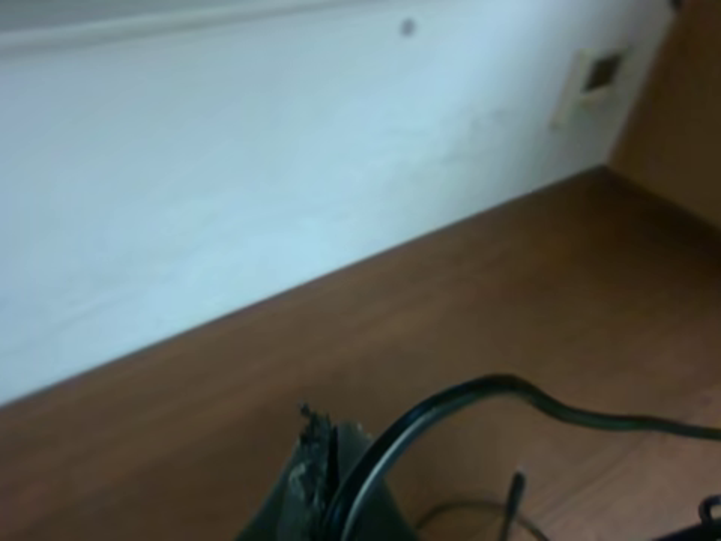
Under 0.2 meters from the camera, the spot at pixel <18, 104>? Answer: no
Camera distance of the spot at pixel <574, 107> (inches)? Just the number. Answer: 32.4
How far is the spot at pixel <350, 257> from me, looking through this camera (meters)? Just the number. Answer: 0.731
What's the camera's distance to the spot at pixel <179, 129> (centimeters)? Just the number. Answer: 46.4
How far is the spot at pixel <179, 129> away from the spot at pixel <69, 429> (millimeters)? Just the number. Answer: 346
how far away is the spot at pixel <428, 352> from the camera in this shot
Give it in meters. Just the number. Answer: 0.633
